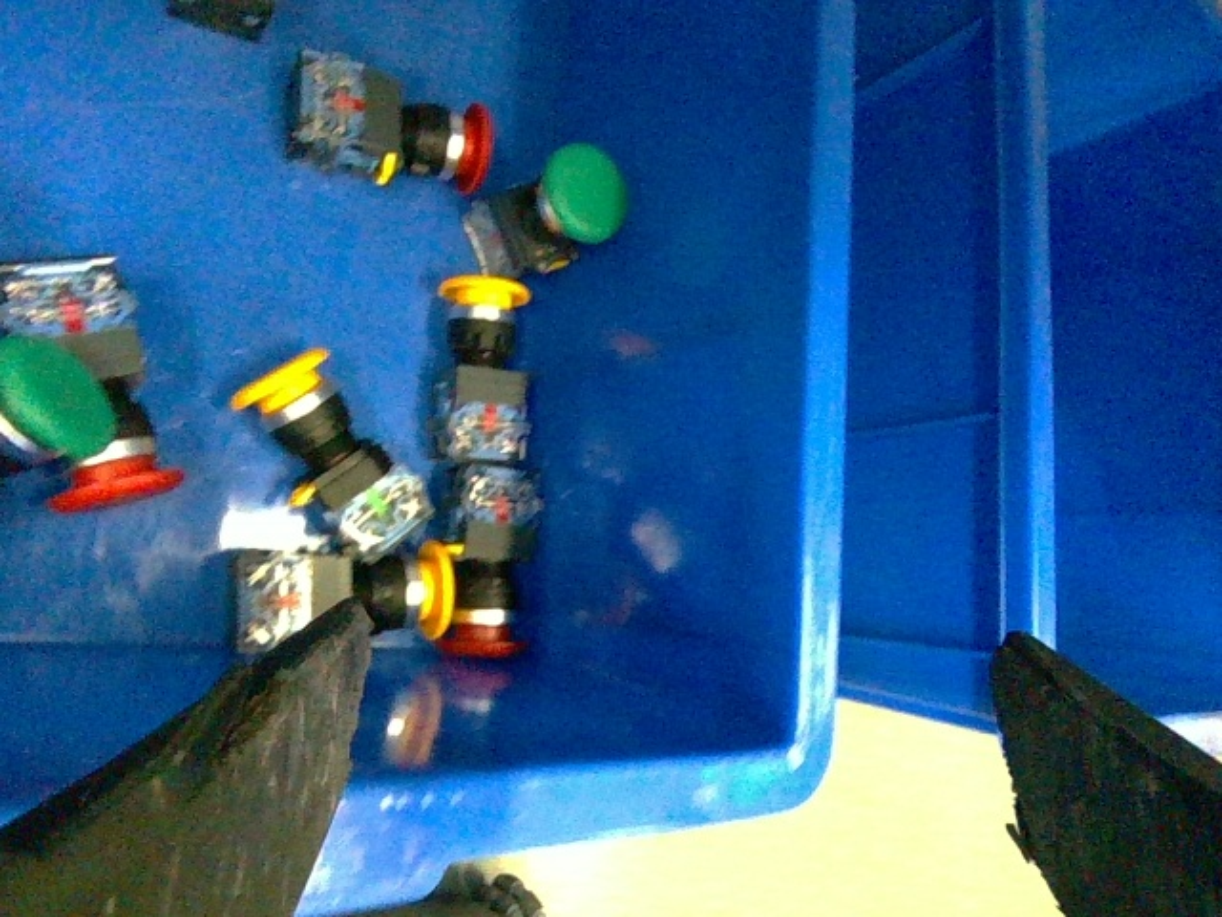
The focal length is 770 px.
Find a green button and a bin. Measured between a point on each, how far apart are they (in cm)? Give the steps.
Green button: pixel (583, 182), depth ≈ 29.9 cm
Bin: pixel (184, 144), depth ≈ 29.0 cm
Difference in the image plane ≈ 15.3 cm
Depth difference = 29.9 − 29.0 = 0.9 cm
Distance = √(difference in the image plane² + depth difference²) = √(15.3² + 0.9²) = 15.3 cm
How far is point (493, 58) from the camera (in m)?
0.367
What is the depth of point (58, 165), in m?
0.265
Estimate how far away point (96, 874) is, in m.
0.060
